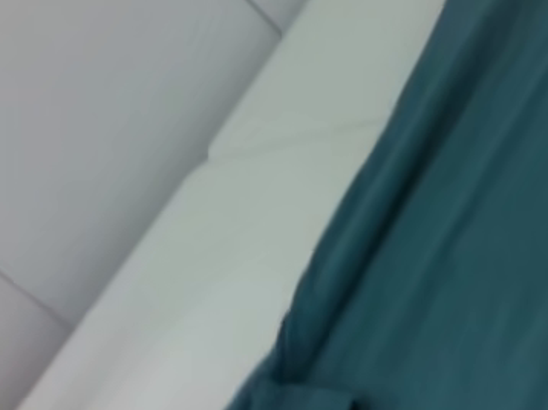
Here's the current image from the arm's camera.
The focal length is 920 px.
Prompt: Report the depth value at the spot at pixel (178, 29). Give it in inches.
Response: About 38.4 in from the camera.

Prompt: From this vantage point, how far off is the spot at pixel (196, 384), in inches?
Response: Depth: 24.6 in.

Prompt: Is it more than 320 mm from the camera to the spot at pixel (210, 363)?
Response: yes

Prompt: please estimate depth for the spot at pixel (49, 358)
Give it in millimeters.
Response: That's 932 mm.

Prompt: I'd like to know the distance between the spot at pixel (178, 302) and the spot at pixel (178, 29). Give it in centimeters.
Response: Estimated: 35.1 cm.

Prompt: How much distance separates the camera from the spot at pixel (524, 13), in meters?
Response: Approximately 0.606 m.

